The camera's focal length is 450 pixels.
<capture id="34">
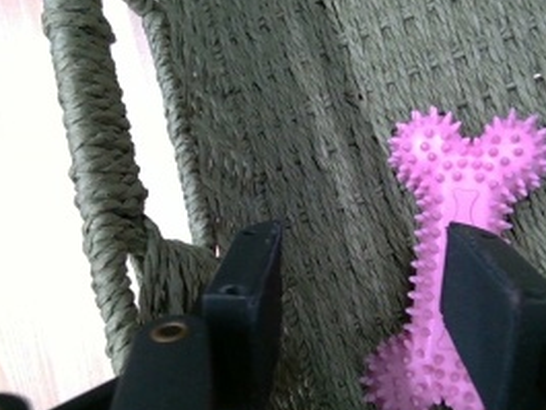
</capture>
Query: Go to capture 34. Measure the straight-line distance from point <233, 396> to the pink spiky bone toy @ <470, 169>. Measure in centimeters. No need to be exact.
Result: Approximately 12 cm.
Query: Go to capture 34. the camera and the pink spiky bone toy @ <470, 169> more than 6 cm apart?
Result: Yep.
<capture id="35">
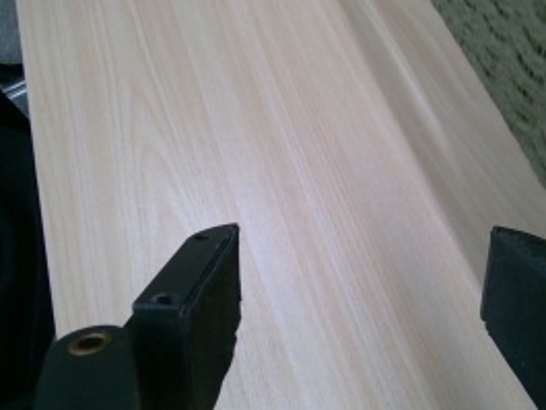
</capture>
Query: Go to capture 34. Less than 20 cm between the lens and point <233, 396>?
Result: Yep.
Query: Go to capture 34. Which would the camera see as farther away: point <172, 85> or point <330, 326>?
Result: Point <330, 326> sits farther back.
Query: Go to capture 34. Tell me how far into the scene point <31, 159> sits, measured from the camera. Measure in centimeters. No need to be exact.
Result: 26 cm from the camera.
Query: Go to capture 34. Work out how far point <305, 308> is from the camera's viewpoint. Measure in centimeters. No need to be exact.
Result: It's about 19 cm away.
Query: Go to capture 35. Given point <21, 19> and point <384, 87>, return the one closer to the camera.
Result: That would be point <384, 87>.
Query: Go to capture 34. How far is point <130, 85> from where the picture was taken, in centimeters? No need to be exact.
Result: It's about 25 cm away.
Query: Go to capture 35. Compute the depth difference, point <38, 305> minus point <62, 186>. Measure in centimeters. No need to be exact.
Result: About 5 cm.
